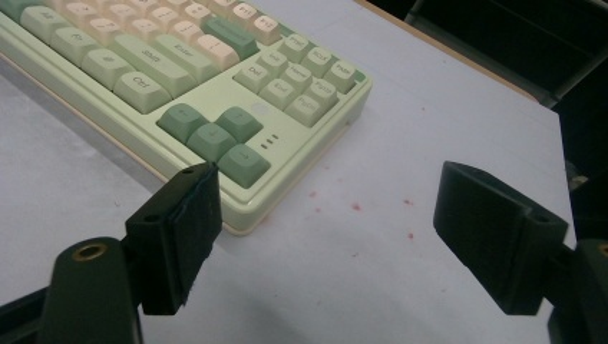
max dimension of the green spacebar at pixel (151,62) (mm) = 51
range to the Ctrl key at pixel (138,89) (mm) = 154
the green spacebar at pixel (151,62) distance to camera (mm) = 167
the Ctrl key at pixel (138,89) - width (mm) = 23
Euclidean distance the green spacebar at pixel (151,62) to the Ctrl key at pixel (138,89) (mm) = 23
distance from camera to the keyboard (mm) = 178
